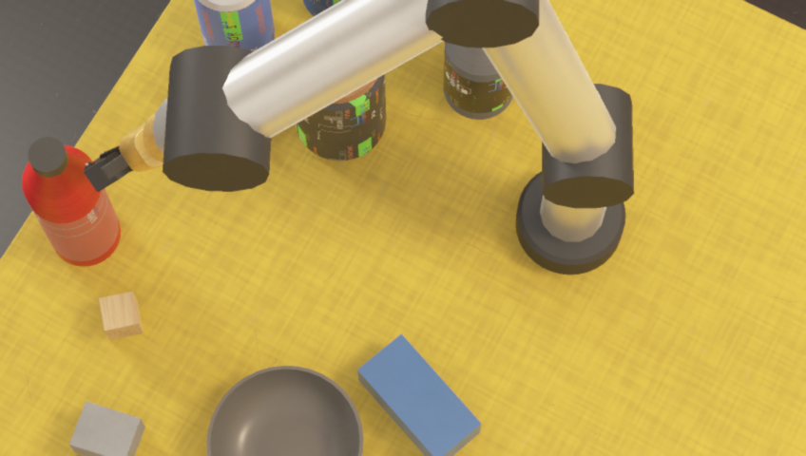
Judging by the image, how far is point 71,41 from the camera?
256.3 cm

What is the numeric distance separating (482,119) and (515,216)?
98 mm

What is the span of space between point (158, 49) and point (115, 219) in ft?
0.60

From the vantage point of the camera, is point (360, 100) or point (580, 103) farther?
point (360, 100)

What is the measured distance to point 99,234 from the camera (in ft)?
5.16

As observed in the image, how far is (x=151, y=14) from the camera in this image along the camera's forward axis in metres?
2.58

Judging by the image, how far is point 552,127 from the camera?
4.449 feet

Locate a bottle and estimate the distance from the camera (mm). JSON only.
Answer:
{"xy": [69, 203], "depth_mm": 1495}

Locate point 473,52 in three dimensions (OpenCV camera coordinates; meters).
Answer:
(0.060, -0.150, 1.569)

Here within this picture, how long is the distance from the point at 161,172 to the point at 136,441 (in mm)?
251

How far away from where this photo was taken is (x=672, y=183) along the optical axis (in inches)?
64.92

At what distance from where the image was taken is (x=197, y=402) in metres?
1.58

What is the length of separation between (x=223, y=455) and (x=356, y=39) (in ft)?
1.62

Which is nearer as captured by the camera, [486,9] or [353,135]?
[486,9]

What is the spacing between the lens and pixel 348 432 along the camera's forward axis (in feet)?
5.10

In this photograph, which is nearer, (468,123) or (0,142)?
(468,123)

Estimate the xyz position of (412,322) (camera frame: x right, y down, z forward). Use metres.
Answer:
(0.009, 0.083, 1.606)

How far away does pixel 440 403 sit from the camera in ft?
5.07
